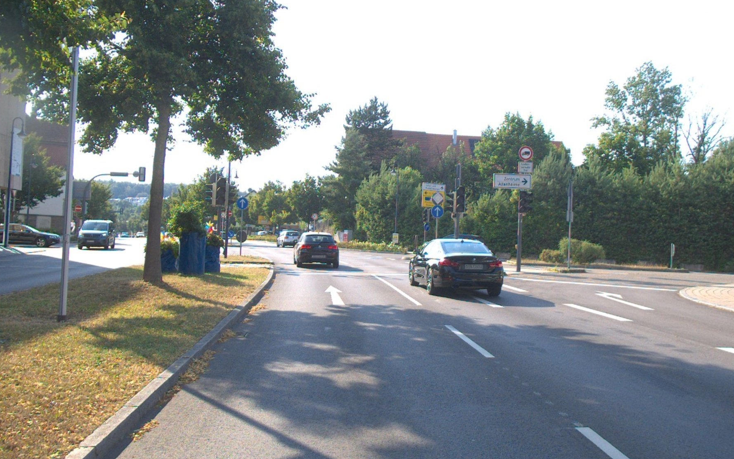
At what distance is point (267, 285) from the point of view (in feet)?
58.4

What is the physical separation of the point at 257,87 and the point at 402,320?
5.95 meters

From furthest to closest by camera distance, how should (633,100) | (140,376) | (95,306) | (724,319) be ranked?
(633,100), (724,319), (95,306), (140,376)

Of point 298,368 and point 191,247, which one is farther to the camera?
point 191,247

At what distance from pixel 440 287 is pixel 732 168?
31984mm

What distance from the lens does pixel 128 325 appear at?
9789 mm

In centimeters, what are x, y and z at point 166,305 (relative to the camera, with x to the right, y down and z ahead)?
(-375, 136, 1243)

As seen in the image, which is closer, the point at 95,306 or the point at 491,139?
the point at 95,306

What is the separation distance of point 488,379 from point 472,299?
8.96 m

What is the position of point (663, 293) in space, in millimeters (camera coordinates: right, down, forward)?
(8261, 1702, 18564)

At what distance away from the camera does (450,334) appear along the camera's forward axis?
32.7 ft

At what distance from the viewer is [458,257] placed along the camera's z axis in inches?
623

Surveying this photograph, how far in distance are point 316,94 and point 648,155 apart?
59827mm

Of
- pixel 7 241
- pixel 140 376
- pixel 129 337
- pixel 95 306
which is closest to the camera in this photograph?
pixel 140 376

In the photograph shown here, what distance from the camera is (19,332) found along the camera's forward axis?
8792 millimetres

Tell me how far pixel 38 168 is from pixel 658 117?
59.4m

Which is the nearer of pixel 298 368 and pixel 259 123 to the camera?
pixel 298 368

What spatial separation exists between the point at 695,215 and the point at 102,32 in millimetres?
41687

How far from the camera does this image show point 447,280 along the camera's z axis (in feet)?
51.8

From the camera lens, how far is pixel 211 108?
1843 cm

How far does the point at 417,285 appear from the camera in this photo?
1944 cm

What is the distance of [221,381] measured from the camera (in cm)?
676

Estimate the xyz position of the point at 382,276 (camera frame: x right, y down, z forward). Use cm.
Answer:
(55, 155, 2310)
